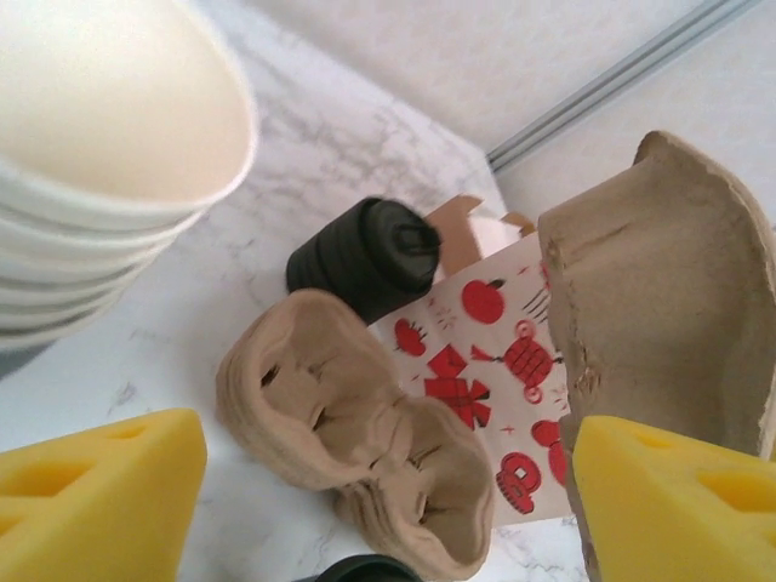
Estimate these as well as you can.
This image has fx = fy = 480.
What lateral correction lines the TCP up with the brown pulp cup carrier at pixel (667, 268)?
0.080 metres to the right, approximately.
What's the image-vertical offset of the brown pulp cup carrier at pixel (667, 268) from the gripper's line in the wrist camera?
0.010 metres up relative to the gripper axis.
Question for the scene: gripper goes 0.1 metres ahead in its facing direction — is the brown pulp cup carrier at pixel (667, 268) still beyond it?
No.
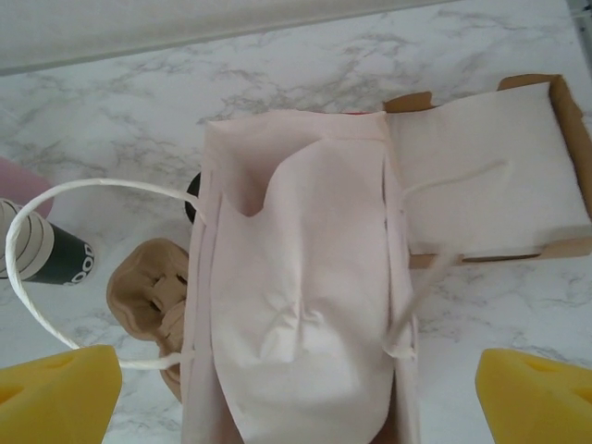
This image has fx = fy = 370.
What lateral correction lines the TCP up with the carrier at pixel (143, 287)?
0.194 metres to the left, approximately.
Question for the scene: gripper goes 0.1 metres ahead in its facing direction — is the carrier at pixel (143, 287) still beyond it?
Yes.
